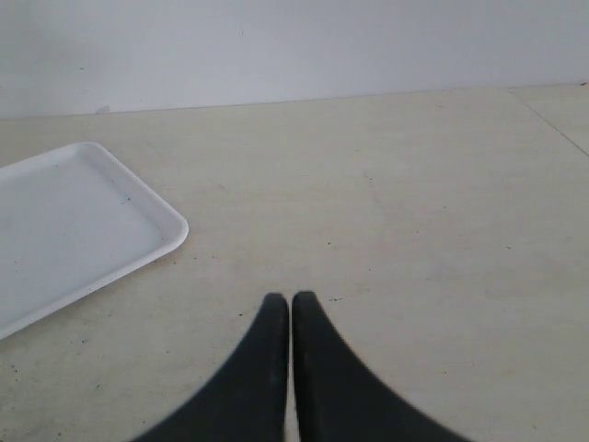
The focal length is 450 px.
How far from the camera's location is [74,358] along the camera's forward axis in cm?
32.2

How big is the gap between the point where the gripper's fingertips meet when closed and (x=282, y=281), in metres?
0.260

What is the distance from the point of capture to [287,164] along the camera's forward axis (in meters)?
0.538

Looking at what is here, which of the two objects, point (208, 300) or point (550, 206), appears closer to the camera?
point (208, 300)

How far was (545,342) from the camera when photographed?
32.3cm

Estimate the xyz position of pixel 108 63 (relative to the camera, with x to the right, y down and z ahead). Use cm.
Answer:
(-25.7, -18.8, 63.4)

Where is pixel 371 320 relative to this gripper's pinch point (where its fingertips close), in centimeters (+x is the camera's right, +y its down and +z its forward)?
(5.7, 5.8, 22.2)

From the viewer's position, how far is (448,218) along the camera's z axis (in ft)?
1.455

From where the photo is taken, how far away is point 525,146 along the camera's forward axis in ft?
1.825

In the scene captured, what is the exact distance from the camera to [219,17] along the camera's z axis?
607 millimetres

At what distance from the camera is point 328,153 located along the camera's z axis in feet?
1.827

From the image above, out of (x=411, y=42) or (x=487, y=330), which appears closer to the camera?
(x=487, y=330)

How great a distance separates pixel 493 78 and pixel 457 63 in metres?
0.067

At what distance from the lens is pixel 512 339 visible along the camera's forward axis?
0.325 meters

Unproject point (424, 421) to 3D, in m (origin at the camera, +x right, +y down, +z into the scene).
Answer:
(0.018, 0.030, 0.063)

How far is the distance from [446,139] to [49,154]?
49.2cm

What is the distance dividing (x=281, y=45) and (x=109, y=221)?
1.124 ft

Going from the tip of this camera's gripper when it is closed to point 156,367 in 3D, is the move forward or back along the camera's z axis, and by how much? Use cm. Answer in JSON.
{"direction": "forward", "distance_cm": 19.4}

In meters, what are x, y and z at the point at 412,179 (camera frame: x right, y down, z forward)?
(0.132, -0.022, 0.503)

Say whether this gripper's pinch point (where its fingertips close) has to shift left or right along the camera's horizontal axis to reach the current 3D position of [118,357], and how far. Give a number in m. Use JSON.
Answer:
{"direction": "left", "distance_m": 0.124}

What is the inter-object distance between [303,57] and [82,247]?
15.60 inches

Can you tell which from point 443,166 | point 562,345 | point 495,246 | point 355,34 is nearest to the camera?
point 562,345

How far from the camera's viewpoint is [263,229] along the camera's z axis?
1.431ft

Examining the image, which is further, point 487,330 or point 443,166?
point 443,166

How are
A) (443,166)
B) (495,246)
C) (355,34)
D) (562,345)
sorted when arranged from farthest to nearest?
(355,34), (443,166), (495,246), (562,345)

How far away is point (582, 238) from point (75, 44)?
25.05 inches

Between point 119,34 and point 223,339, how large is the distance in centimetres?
46.4
